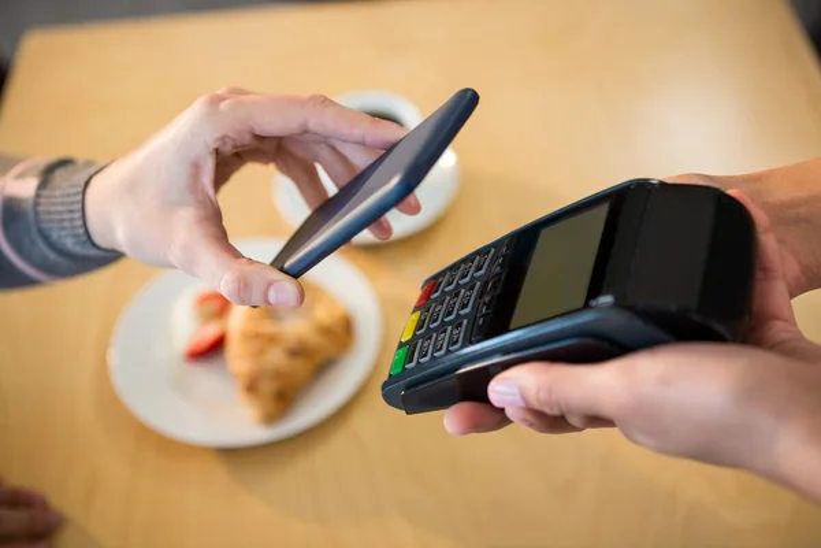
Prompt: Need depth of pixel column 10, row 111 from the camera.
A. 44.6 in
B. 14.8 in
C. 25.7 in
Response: A

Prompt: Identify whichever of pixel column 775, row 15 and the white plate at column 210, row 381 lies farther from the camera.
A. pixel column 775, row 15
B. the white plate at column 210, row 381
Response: A

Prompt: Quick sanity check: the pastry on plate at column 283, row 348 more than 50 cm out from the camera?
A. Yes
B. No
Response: A

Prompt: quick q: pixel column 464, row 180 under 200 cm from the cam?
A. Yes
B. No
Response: A

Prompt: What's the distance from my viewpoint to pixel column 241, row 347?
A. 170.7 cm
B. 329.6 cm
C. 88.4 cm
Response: C

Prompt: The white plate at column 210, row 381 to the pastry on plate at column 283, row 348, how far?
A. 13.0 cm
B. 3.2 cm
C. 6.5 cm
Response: C

